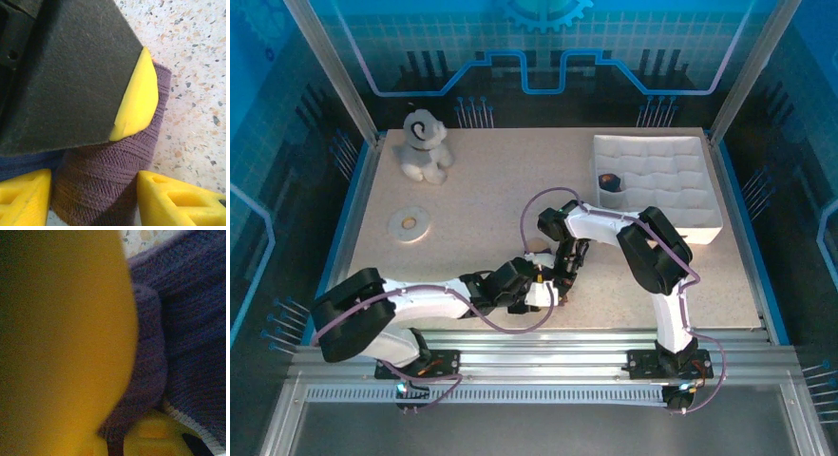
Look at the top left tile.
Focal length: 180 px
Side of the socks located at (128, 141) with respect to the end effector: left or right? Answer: Right
